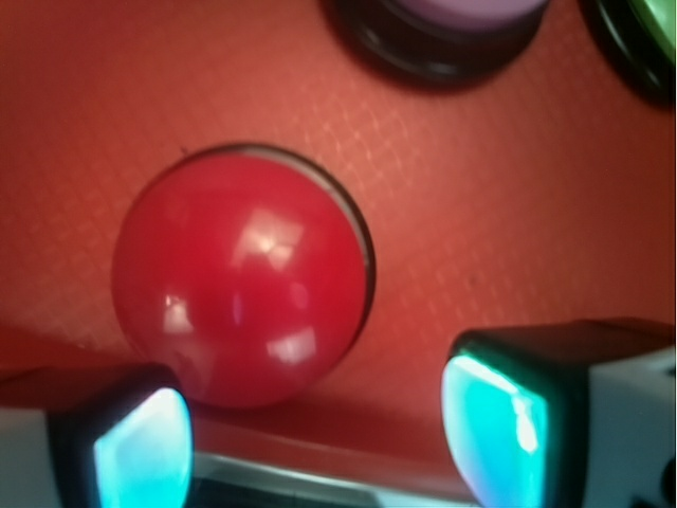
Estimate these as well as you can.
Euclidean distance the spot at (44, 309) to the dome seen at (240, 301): 8.6 cm
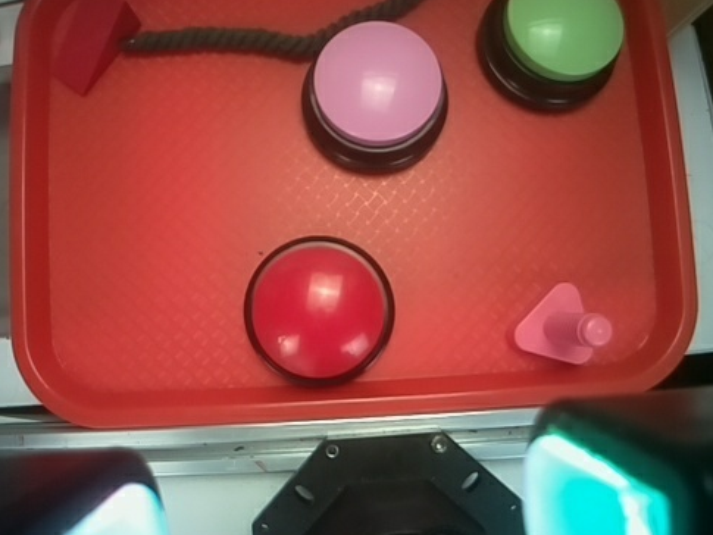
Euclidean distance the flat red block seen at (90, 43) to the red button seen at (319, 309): 22.3 cm
